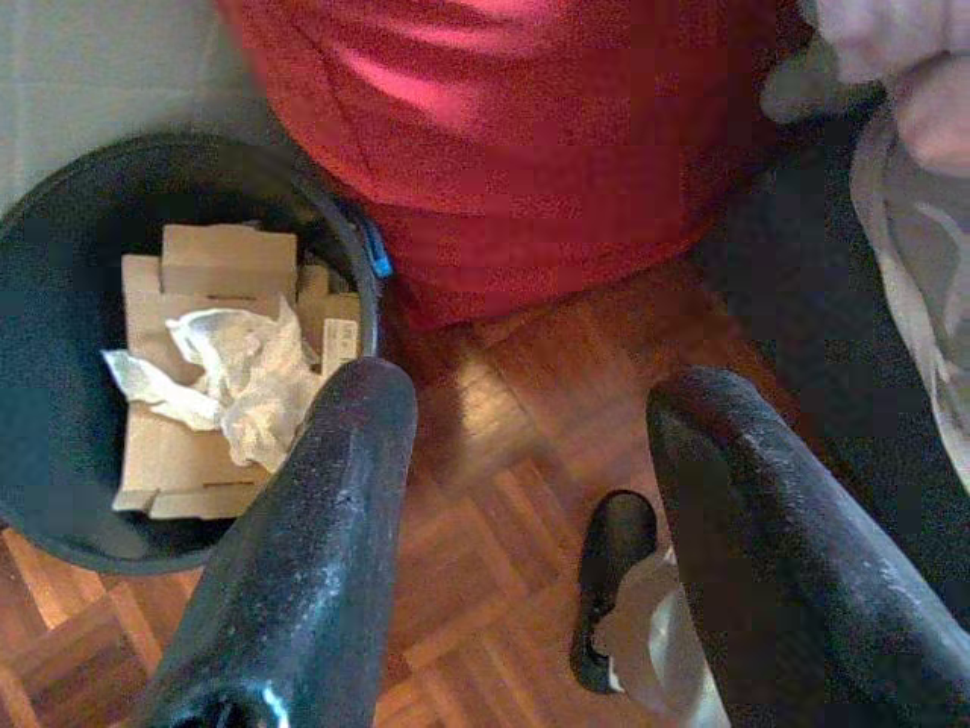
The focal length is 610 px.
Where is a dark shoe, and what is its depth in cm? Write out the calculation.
Position in the image: (622, 534)
Edges: (579, 680), (635, 493)
Apparent size = sqrt((635 - 579)^2 + (680 - 493)^2) = 195 px
Real size: about 19.4 cm
Depth = focal length * real size / apparent size = 610 * 19.4 / 195 = 60.7 cm
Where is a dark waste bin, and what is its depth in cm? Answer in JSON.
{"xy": [99, 211], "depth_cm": 45.4}
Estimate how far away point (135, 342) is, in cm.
50.3
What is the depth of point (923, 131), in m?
0.308
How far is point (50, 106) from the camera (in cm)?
37.9
